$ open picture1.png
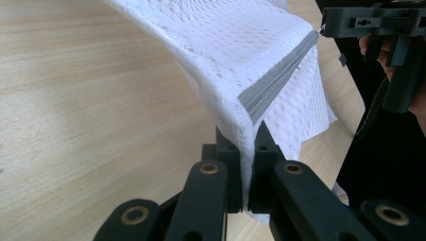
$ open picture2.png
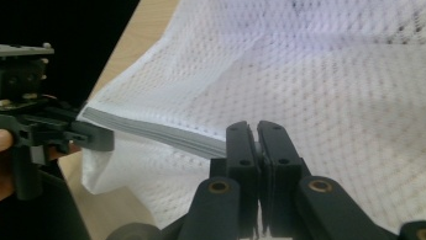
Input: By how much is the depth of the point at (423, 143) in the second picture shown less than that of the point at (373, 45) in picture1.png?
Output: 9.1 cm.
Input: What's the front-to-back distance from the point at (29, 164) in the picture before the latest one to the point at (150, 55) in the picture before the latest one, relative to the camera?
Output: ~5.8 cm.
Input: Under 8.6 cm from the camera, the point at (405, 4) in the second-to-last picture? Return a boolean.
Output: False
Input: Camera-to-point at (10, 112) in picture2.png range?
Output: ~21.8 cm.
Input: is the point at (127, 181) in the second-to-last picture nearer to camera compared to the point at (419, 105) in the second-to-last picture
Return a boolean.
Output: True
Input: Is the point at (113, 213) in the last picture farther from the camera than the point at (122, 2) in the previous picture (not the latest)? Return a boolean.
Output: True
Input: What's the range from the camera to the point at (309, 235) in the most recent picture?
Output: ~6.3 cm.
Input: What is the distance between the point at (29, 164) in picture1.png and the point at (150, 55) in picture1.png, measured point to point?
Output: ~9.2 cm.
